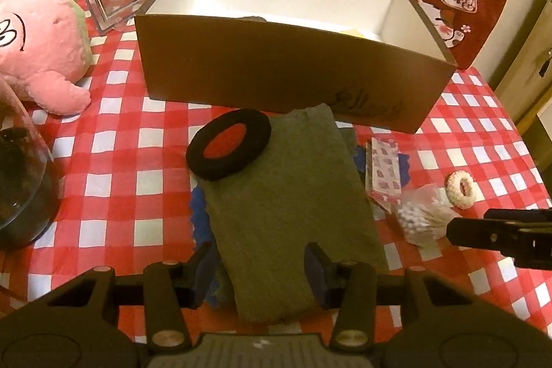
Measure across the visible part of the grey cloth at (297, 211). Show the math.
Real span ≈ 13.7 cm
Edge pixels: (215, 237), (364, 190)
Span in the image = √((364 − 215)² + (237 − 190)²) = 156 px
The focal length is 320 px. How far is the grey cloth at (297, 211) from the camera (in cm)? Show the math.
Distance = focal length × real span ÷ span in the image = 320 × 13.7 ÷ 156 = 28.1 cm
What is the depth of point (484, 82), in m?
0.482
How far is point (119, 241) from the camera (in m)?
0.265
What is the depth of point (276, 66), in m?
0.312
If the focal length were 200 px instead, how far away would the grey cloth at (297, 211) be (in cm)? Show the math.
Distance = focal length × real span ÷ span in the image = 200 × 13.7 ÷ 156 = 17.6 cm
